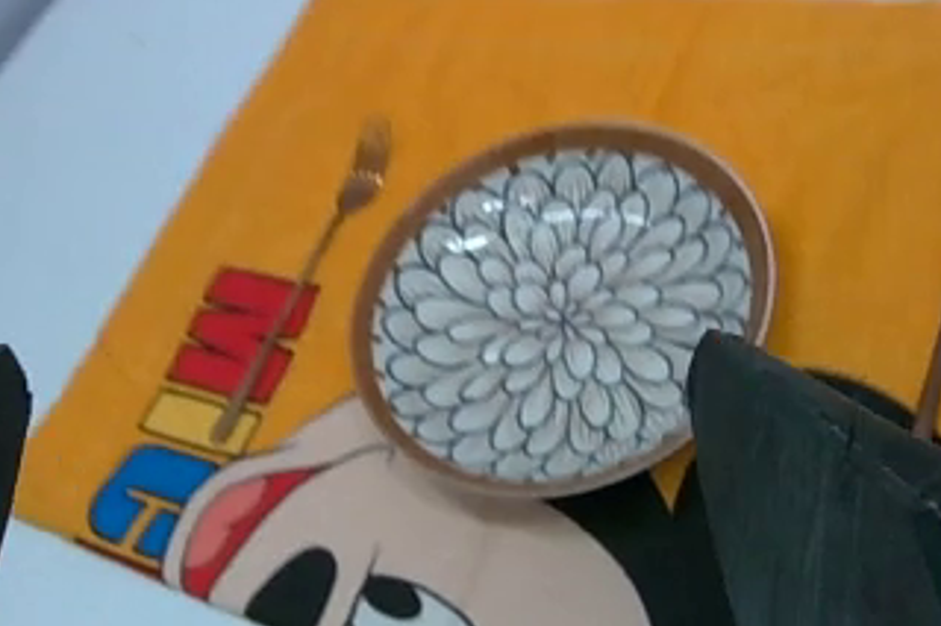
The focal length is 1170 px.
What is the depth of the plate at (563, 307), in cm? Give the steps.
Real span ~ 19.8 cm
Edges: (444, 468), (681, 140)
Span in pixels = sqrt((681 - 444)**2 + (468 - 140)**2) = 405 px
Depth = focal length * real span / span in pixels = 1170 * 19.8 / 405 = 57.2 cm
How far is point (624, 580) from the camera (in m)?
0.478
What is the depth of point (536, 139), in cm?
61.0
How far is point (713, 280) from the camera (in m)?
0.538
